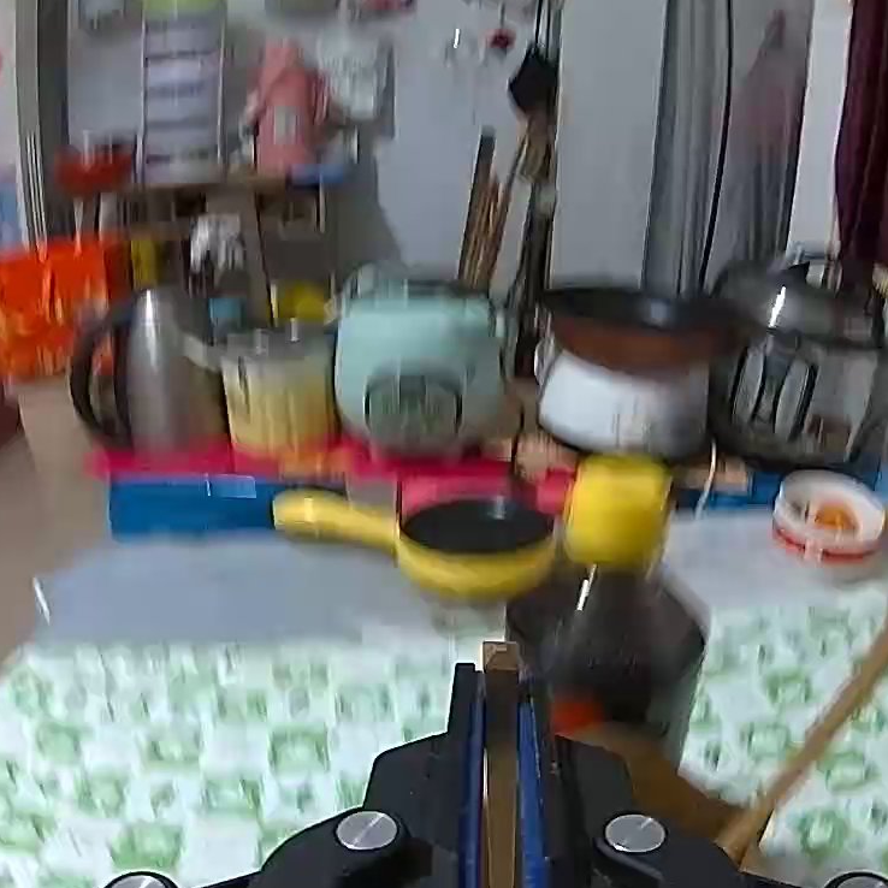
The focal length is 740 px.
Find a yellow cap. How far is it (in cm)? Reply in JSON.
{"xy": [614, 515], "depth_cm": 24.0}
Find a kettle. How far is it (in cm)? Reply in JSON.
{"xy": [166, 391], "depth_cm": 90.1}
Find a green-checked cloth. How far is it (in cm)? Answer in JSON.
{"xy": [92, 765], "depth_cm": 44.0}
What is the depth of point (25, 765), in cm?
42.8
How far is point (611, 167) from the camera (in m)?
2.082
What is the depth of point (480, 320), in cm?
89.3
